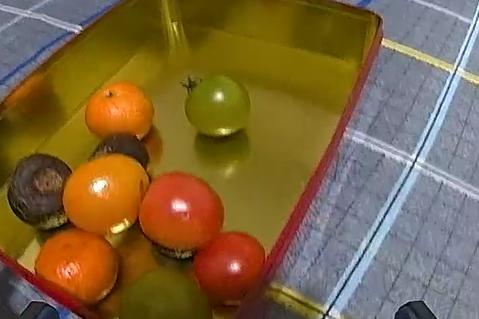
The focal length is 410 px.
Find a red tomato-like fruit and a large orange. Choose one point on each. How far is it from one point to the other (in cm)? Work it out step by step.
Red tomato-like fruit: at (180, 215), depth ~ 15.7 cm
Large orange: at (103, 191), depth ~ 16.6 cm
Gap across the image ~ 3.5 cm
Depth gap = 16.6 - 15.7 = 0.9 cm
Total distance = sqrt(gap across the image**2 + depth gap**2) = sqrt(3.5**2 + 0.9**2) = 3.6 cm
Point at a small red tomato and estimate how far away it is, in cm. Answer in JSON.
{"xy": [227, 269], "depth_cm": 16.0}
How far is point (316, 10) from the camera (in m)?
0.252
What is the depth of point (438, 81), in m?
0.262
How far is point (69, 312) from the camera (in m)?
0.180
